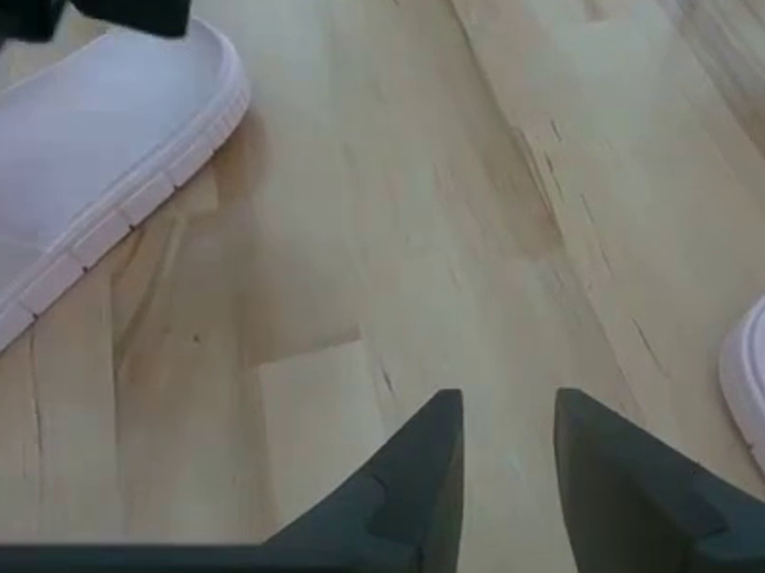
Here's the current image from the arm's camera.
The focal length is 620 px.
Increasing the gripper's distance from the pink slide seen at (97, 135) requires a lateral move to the right.
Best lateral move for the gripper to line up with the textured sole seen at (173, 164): left.
